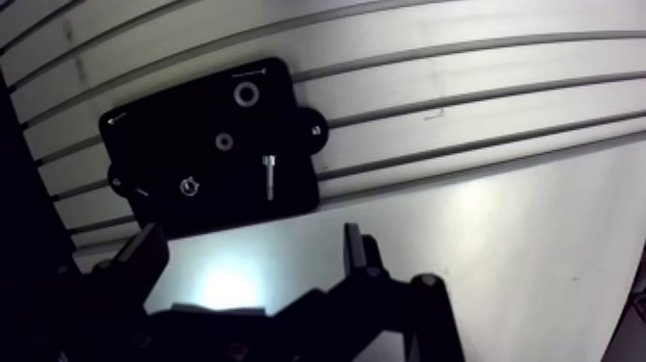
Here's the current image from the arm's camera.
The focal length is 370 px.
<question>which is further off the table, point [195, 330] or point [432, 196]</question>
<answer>point [195, 330]</answer>
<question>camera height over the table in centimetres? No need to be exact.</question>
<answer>33 cm</answer>
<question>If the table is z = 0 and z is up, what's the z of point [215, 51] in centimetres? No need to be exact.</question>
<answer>0 cm</answer>
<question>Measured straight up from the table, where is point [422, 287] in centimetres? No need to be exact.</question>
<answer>24 cm</answer>
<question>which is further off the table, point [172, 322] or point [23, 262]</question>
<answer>point [172, 322]</answer>
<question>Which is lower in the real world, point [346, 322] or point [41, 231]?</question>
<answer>point [41, 231]</answer>
